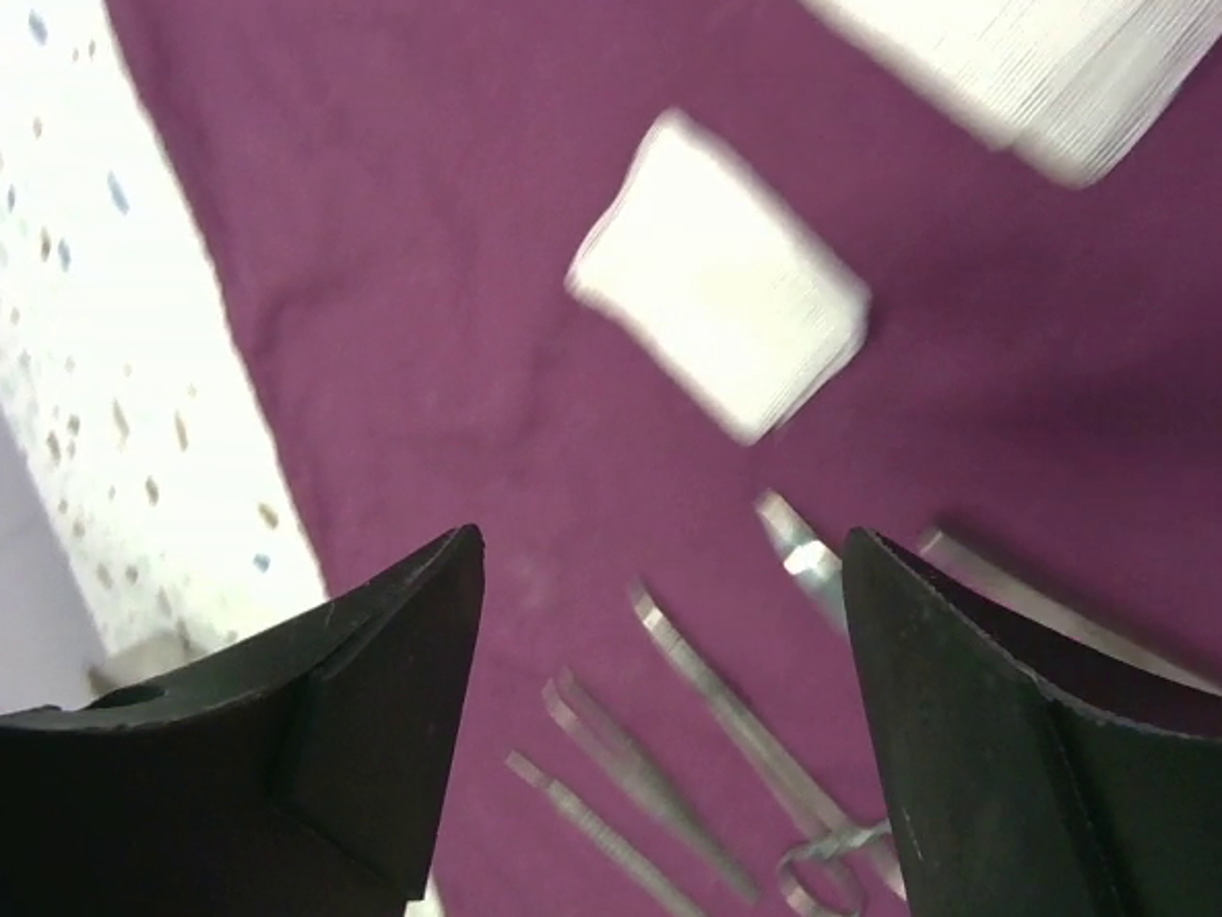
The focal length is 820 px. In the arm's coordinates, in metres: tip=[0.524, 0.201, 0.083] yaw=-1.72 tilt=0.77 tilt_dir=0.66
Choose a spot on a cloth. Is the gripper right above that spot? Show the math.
Cloth: pixel (696, 261)
Going straight down, the gripper lands at: (807, 450)
Gap right in the image ≈ -0.030 m
Gap up in the image ≈ 0.043 m
Image right, in the arm's axes = (cos(yaw), sin(yaw)) = (cos(-1.72), sin(-1.72)) = (-0.149, -0.989)
Image up, in the arm's axes = (-sin(yaw), cos(yaw)) = (0.989, -0.149)
Move = gap right · image right + gap up · image up = -0.030 · (-0.149, -0.989) + 0.043 · (0.989, -0.149) = (0.047, 0.023) m
New position = tip + move = (0.524, 0.201) + (0.047, 0.023) = (0.571, 0.224) m
Length of the move = √(0.047² + 0.023²) = 0.052 m
Lined up (within 0.02 m)? 0.052 ≥ 0.02, so no
